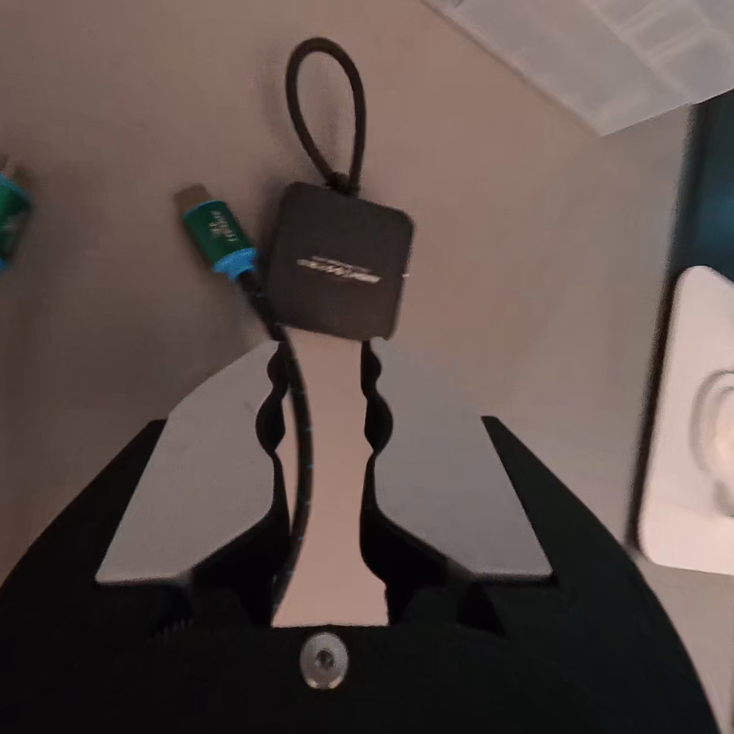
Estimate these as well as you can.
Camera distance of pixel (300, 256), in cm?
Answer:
That's 17.7 cm.
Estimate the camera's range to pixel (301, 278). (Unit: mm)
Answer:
I'd estimate 177 mm.
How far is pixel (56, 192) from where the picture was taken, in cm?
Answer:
The depth is 14.7 cm.
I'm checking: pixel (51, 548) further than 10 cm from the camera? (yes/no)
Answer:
no
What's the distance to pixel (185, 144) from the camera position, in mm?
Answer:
169 mm, roughly.
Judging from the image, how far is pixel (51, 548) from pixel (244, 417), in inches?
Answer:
roughly 1.7 in
